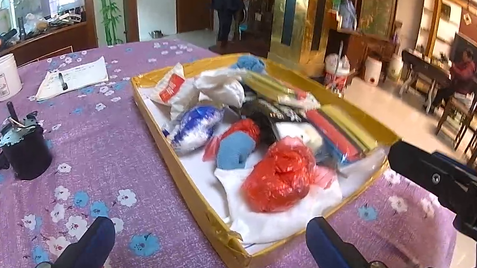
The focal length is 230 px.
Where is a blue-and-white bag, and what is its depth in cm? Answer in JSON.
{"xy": [195, 128], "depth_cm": 23.2}
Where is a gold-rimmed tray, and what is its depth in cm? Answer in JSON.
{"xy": [197, 199], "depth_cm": 15.8}
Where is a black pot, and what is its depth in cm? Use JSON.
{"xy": [26, 147], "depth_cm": 19.1}
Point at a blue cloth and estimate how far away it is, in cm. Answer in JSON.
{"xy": [234, 149], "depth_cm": 21.0}
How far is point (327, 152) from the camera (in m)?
0.20
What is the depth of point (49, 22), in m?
0.87
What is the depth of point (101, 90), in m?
0.40
